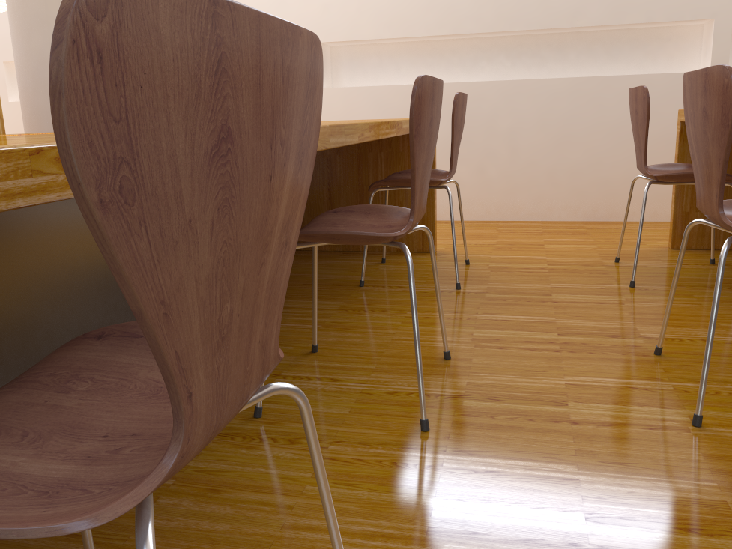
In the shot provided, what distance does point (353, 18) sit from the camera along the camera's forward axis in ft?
12.5

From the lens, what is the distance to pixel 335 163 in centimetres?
306

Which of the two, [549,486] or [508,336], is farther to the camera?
[508,336]

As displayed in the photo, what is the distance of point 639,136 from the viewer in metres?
2.37

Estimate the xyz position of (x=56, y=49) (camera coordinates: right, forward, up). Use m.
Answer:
(-0.13, 0.29, 0.10)

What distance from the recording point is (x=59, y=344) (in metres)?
1.64

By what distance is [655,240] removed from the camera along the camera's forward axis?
10.4ft

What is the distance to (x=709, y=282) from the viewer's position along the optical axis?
2.39 metres

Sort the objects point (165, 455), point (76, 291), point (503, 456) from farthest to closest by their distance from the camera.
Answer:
point (76, 291)
point (503, 456)
point (165, 455)

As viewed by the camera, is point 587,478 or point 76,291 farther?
point 76,291

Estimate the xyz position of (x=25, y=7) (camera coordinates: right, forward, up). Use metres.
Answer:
(-1.13, 2.20, 0.89)

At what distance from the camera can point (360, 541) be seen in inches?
39.2

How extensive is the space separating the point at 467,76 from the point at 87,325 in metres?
2.90

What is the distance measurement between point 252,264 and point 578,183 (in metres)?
3.53

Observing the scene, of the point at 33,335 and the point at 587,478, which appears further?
the point at 33,335

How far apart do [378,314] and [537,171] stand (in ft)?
6.63

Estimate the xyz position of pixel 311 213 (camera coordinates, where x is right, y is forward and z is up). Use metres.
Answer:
(-0.26, 3.14, 0.29)

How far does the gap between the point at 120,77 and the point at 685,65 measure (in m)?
4.00

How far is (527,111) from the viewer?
3719mm

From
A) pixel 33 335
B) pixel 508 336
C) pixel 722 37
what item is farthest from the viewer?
pixel 722 37

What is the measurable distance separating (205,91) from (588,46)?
3.84m

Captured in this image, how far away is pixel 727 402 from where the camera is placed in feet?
4.68

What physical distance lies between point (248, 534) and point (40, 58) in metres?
1.89
